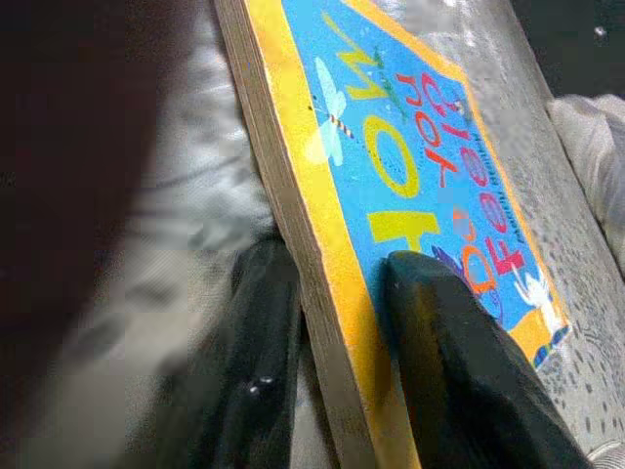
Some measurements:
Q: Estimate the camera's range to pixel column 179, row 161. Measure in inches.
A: 3.6 inches
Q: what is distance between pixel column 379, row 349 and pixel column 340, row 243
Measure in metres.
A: 0.027 metres
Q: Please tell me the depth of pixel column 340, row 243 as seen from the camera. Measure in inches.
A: 3.9 inches
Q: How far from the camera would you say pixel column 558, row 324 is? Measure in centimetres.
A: 20.8 centimetres
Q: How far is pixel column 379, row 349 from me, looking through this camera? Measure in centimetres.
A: 9.3 centimetres
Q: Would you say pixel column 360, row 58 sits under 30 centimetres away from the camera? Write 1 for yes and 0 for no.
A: 1
